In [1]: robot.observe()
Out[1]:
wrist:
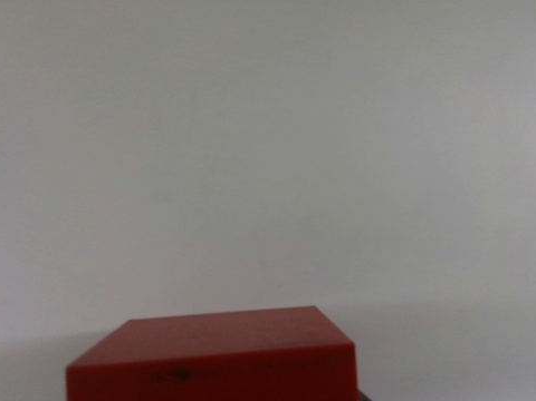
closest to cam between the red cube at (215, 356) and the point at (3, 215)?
the red cube at (215, 356)

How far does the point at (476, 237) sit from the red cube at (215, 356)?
about 9.8 cm

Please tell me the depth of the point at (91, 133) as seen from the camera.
about 16.6 cm

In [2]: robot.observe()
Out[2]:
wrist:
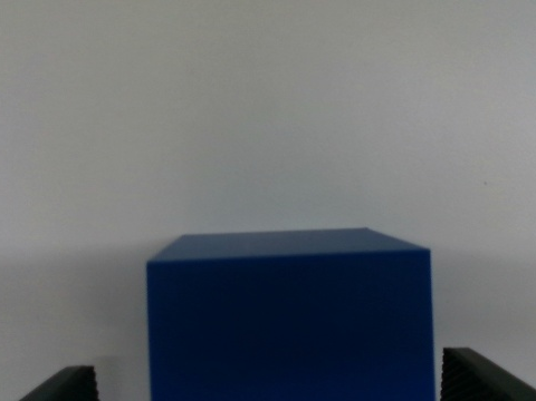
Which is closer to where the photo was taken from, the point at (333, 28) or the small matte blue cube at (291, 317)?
the small matte blue cube at (291, 317)

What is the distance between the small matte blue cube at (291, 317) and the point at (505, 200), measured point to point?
about 7.5 cm

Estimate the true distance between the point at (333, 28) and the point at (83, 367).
about 10.3 cm

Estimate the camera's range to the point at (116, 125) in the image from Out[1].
about 16.6 cm

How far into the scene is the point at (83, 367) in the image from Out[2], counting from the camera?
about 11.0 cm

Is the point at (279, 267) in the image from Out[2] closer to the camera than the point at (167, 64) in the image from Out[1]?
yes

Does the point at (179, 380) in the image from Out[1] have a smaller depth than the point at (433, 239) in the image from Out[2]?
yes

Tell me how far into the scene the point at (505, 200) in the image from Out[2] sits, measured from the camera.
about 13.9 cm

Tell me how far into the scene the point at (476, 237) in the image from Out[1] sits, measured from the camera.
about 16.0 cm

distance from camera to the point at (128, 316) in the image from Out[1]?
about 17.2 cm

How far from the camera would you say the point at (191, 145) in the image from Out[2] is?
about 14.4 cm

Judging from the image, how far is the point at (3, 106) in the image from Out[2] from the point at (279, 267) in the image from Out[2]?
about 9.6 cm

